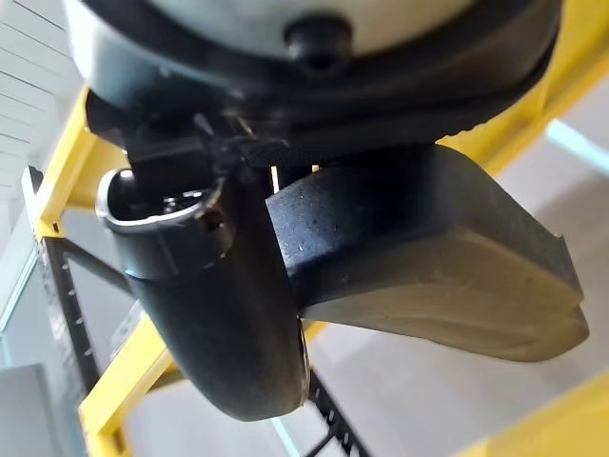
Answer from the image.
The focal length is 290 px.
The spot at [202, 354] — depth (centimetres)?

It's roughly 7.0 cm from the lens.

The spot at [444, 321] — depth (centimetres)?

It's roughly 11.8 cm from the lens.

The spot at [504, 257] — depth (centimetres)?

It's roughly 10.3 cm from the lens.

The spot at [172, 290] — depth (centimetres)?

It's roughly 6.0 cm from the lens.

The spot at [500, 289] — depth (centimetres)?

It's roughly 11.1 cm from the lens.

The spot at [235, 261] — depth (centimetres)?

It's roughly 6.1 cm from the lens.

